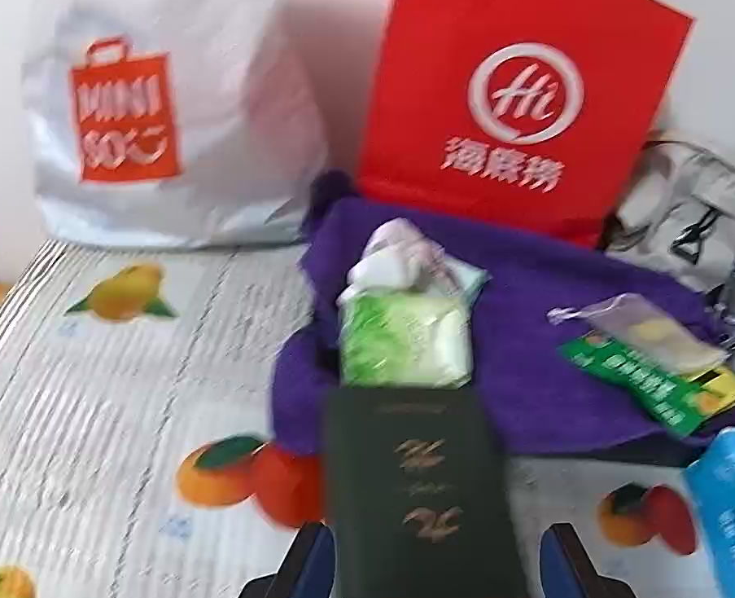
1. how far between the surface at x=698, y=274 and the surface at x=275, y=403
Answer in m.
0.411
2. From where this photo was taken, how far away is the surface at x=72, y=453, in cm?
24.2
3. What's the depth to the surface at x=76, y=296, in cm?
33.4
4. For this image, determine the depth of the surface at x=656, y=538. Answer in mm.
247
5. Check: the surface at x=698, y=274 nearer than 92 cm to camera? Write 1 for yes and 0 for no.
1
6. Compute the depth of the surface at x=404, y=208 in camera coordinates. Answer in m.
0.414
